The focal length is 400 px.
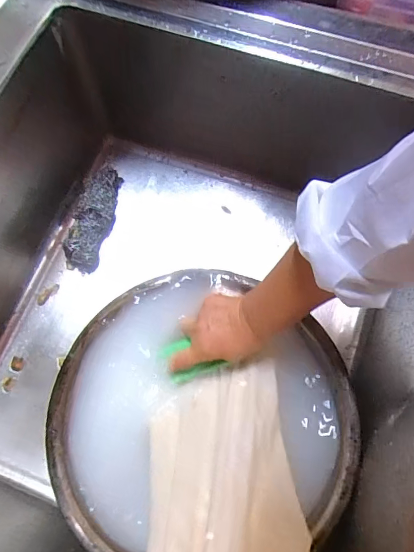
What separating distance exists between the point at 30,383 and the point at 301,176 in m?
0.516

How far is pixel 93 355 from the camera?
48.3 cm

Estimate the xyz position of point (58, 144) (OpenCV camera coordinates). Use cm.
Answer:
(-24.8, -21.9, 67.2)

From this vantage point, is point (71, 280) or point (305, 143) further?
point (71, 280)

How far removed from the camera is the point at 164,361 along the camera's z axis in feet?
1.597

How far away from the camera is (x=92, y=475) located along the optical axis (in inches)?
17.64

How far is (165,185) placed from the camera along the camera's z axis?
0.687 meters

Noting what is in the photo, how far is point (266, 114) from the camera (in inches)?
21.44

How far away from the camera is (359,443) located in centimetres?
44.2

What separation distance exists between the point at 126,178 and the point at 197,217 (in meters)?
0.141

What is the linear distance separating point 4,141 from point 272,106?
1.394 feet

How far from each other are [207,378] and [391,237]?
0.962 ft

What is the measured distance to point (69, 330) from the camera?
611 mm

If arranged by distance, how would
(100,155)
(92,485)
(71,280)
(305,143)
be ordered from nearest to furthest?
(92,485) < (305,143) < (71,280) < (100,155)

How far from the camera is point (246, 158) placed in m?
0.648

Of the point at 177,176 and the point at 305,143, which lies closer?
the point at 305,143

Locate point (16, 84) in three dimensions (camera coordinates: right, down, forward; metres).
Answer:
(-0.267, -0.269, 0.565)

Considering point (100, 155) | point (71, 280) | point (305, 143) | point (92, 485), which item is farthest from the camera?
point (100, 155)

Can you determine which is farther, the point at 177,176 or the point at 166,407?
the point at 177,176

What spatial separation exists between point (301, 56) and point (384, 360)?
36.1 centimetres

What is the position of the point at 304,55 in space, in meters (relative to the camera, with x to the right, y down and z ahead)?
(0.107, -0.242, 0.441)

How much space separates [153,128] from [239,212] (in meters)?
0.194

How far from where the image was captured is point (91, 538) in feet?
1.398
